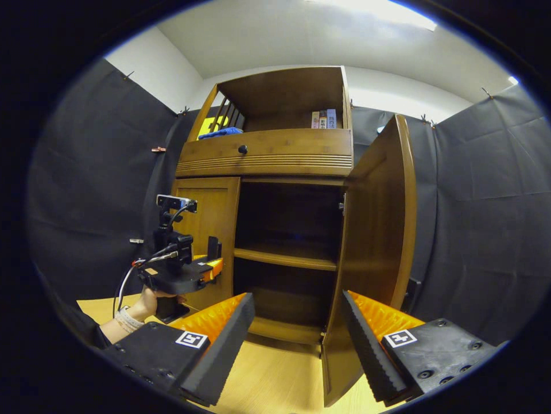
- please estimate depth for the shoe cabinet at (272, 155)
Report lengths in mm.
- It's about 470 mm away.
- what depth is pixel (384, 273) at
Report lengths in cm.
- I'd say 13.1 cm.
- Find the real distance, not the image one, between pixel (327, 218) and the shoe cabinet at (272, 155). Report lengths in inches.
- Approximately 16.4 in.
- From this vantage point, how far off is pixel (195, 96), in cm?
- Pixel (195, 96) sits about 147.6 cm away.
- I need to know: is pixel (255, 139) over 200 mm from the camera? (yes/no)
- Yes.
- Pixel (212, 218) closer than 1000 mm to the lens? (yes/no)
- Yes.
